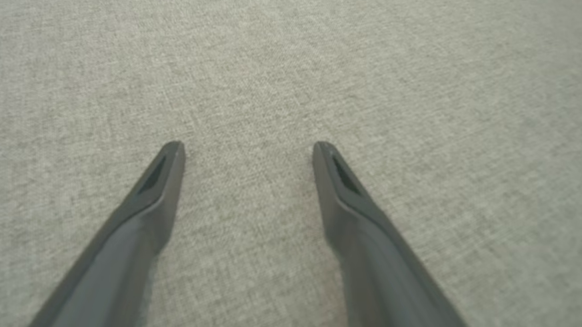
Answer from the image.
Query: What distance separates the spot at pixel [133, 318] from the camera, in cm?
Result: Around 6.7 centimetres.
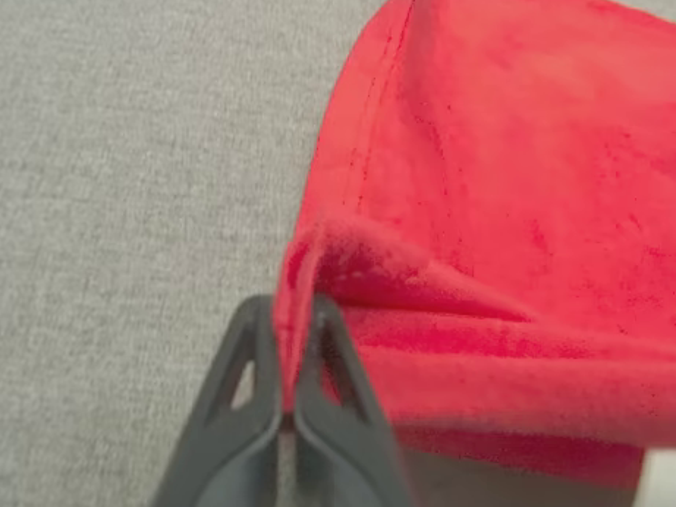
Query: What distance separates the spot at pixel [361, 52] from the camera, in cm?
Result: Around 26.2 centimetres.
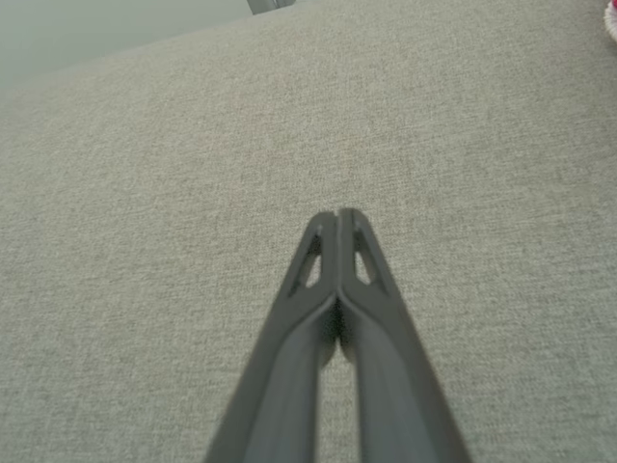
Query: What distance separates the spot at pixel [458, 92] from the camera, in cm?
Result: Around 22.9 centimetres.
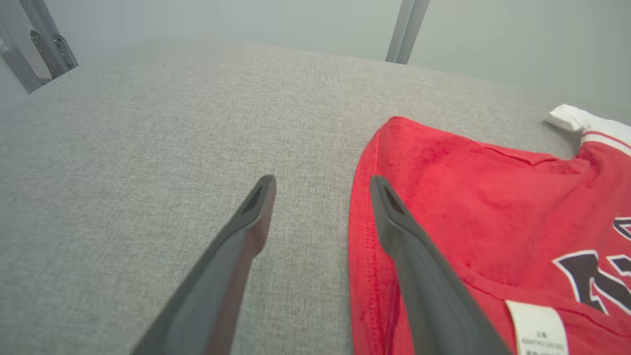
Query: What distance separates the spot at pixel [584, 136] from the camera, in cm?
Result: Around 24.8 centimetres.
